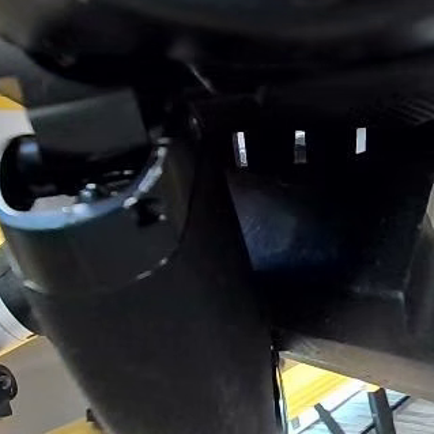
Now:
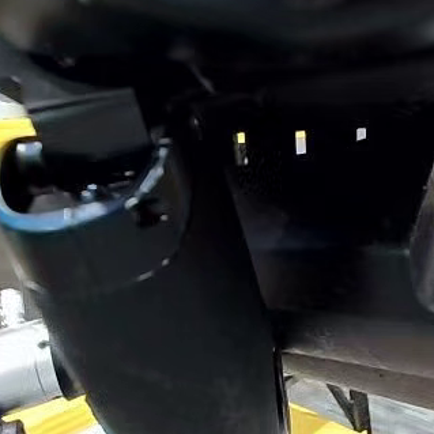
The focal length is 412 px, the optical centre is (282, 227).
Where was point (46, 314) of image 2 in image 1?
on the gripper
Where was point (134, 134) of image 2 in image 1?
on the gripper
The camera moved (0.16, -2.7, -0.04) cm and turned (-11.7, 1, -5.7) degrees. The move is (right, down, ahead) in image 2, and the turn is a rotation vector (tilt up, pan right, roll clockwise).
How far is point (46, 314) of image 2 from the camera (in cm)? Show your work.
In image 1: it moves with the camera, so can't triangulate
Estimated depth ~ 6.6 cm
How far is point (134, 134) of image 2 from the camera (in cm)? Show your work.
In image 1: it moves with the camera, so can't triangulate
Estimated depth ~ 6.0 cm
